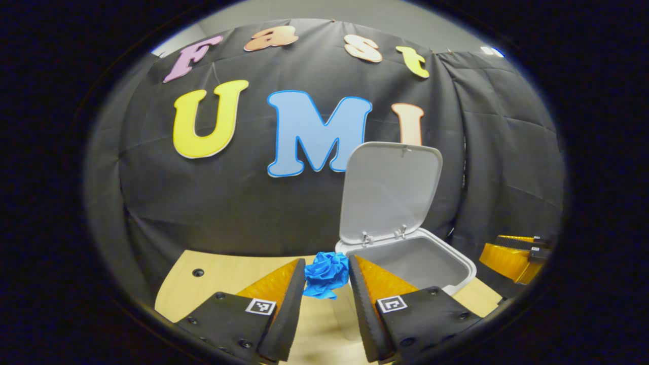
**Estimate the camera's range to the wooden desktop located at (x=223, y=276). I need it in cm. Answer in a sentence.**
The depth is 44.1cm.

**Estimate how far from the lens point (x=409, y=112) is. I need it in cm. Tell me briefly.**
58.8cm, roughly.

**How much distance separates the camera from point (x=333, y=168) in cm? Tell me briefly.**
About 58.2cm.

**Depth to the blue crumpled paper located at (x=326, y=274), please. I need it in cm. Tell me briefly.**
10.9cm or so.

**Determine whether the white garbage bin located at (x=446, y=271) is positioned at a distance of less than 11cm from the camera. Return a boolean.**
False

